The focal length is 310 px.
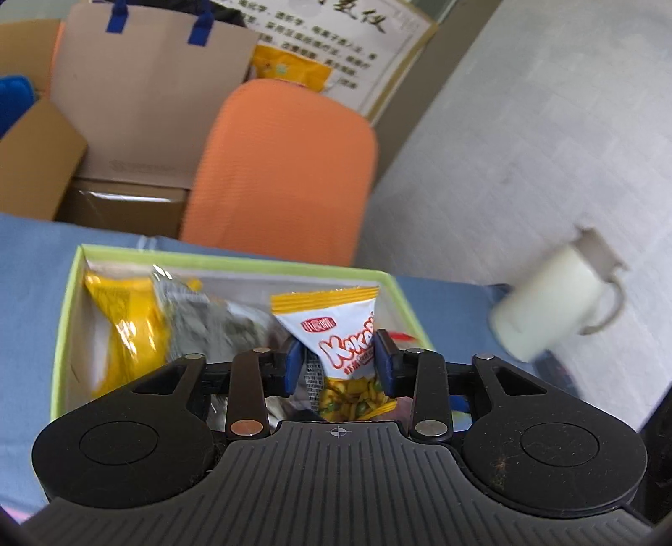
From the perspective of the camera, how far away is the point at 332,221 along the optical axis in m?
0.681

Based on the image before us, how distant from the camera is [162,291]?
0.174 m

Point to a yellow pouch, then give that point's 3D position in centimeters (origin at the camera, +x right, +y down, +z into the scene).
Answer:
(126,328), at (-14.3, 4.2, 16.8)

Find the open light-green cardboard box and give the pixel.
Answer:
(63, 319)

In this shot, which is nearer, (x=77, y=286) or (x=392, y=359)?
(x=392, y=359)

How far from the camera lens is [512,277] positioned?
2.136ft

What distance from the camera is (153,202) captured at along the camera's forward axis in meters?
0.591

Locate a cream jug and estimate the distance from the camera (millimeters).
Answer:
[555, 307], 439 millimeters

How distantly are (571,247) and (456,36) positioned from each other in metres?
0.769

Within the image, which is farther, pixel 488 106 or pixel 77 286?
pixel 488 106

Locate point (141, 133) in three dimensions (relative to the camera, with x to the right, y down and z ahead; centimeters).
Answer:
(-42.1, -27.3, 51.5)

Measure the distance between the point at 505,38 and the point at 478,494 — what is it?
106.1 cm

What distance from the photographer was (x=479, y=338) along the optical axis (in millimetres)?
491

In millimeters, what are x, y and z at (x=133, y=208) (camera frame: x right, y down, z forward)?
(-465, -124, 575)

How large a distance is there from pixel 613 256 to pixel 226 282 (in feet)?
1.828

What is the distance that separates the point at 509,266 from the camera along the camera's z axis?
66.3 centimetres

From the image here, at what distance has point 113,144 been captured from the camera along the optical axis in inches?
19.47

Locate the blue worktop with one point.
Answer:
[25,294]

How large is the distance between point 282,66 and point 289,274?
704 mm

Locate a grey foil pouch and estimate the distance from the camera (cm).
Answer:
(202, 324), 16.9 cm

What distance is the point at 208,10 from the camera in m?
0.407

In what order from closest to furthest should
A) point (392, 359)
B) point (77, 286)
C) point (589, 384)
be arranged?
1. point (392, 359)
2. point (77, 286)
3. point (589, 384)
